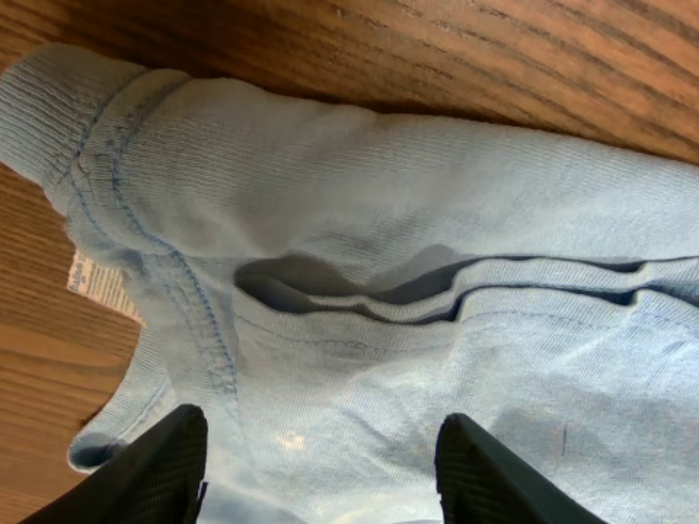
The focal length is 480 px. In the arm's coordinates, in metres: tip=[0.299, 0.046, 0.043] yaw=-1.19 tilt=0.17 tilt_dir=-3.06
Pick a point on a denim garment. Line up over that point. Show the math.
Denim garment: at (399, 270)
Going straight down, the gripper lands at: (330, 289)
Error right in the image ~ 0.018 m
Error up in the image ~ 0.008 m
Image right, in the arm's axes = (cos(yaw), sin(yaw)) = (cos(-1.19), sin(-1.19)) = (0.372, -0.928)
Image up, in the arm's axes = (-sin(yaw), cos(yaw)) = (0.928, 0.372)
Move = error right * image right + error up * image up = 0.018 * (0.372, -0.928) + 0.008 * (0.928, 0.372) = (0.014, -0.014) m
Target = tip + move = (0.299, 0.046) + (0.014, -0.014) = (0.313, 0.032) m
Length of the move = sqrt(0.014**2 + (-0.014)**2) = 0.01980 m
Lined up before the move (within 0.02 m)? 0.01980 < 0.02, so yes
